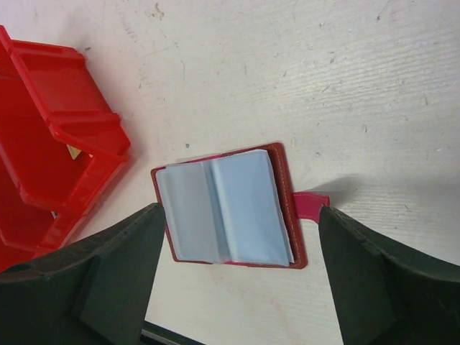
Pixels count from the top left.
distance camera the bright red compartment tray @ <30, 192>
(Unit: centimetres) 34.5
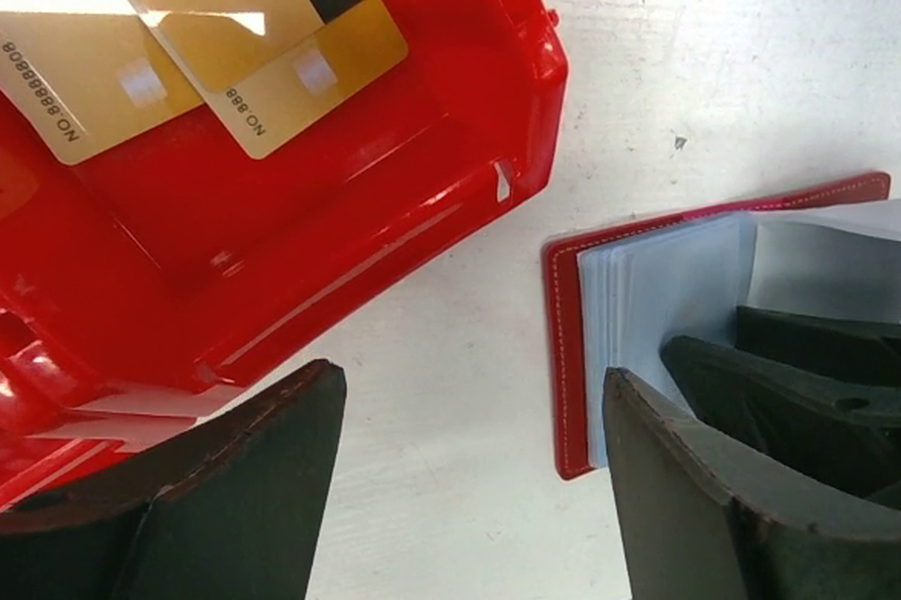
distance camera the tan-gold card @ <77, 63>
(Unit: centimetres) 16.0
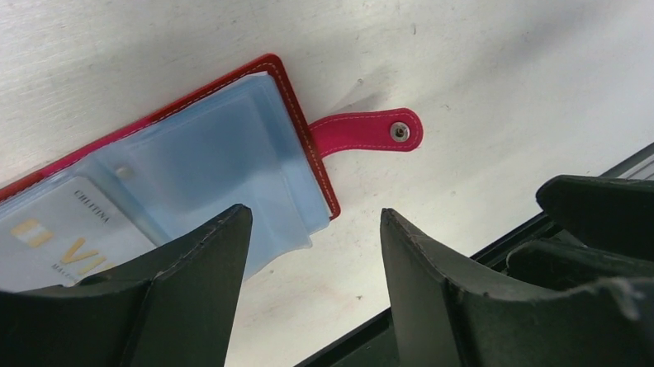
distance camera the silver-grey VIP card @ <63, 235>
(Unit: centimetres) 14.3
